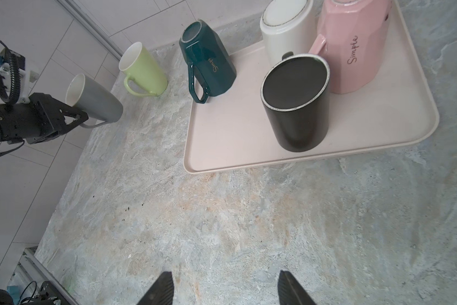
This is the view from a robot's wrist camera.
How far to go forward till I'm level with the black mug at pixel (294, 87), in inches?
About 7.3 in
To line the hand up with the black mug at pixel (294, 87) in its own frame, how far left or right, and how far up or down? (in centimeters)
Right by 8.3 cm / up by 7.6 cm
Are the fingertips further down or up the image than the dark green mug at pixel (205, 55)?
Down
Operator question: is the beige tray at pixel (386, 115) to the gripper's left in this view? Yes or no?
No
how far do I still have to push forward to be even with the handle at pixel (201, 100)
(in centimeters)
About 38.8 cm
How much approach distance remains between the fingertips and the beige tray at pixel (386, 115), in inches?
About 8.1 in
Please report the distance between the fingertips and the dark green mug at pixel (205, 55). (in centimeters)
About 36.9 cm
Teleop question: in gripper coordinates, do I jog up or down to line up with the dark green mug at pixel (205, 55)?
Up
